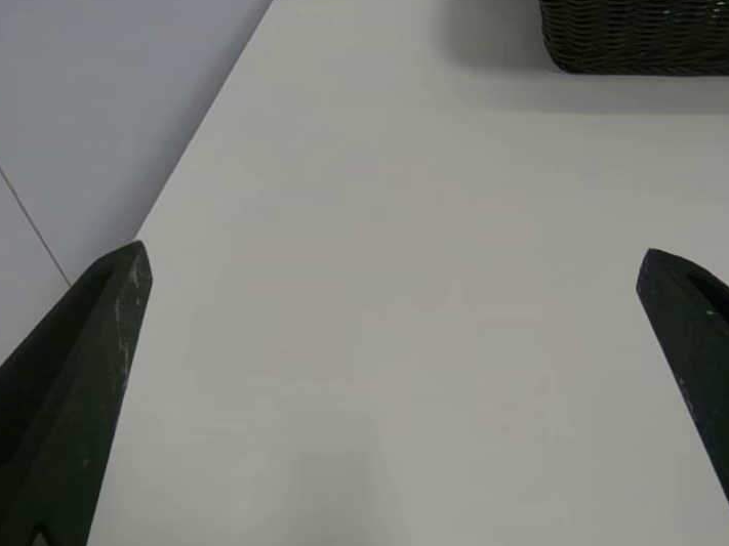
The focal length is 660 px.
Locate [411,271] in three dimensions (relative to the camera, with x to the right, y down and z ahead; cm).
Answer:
(2.6, 0.0, 36.6)

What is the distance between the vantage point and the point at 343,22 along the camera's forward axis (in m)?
0.579

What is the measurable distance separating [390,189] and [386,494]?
20.2 centimetres

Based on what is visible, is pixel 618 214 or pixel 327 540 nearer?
pixel 327 540

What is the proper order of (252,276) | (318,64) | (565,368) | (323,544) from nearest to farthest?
(323,544)
(565,368)
(252,276)
(318,64)

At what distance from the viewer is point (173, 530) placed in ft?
0.899

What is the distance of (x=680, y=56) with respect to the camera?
46.2 cm

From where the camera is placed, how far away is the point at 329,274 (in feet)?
1.215

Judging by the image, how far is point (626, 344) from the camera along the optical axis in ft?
1.048

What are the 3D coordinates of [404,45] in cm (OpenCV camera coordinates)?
(3.2, -18.4, 54.0)

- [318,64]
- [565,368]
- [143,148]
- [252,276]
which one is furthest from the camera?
[318,64]

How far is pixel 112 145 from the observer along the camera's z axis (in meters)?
0.404

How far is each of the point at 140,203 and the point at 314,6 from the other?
279mm

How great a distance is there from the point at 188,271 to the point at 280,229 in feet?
0.197

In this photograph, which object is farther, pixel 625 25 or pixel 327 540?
pixel 625 25

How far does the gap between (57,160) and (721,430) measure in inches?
13.67

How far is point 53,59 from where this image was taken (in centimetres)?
34.5

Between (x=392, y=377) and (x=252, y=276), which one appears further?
(x=252, y=276)

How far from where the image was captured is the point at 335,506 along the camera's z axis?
0.903 feet

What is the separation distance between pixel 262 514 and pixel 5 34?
25.3 centimetres

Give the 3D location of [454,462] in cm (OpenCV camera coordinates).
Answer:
(3.9, 8.2, 28.5)

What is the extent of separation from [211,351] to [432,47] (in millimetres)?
325

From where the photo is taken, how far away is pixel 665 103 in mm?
452
